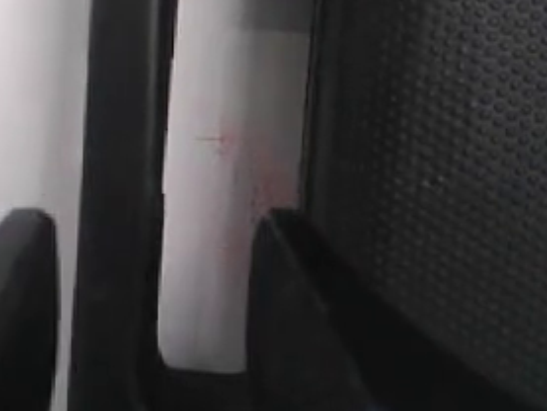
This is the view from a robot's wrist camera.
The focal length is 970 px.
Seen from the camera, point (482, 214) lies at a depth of 5.8 in.
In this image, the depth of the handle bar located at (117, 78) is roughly 6.2 in.
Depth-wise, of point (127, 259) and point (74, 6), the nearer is point (127, 259).
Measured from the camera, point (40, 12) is 7.5 in away.
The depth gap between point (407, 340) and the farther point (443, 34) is 2.0 in.
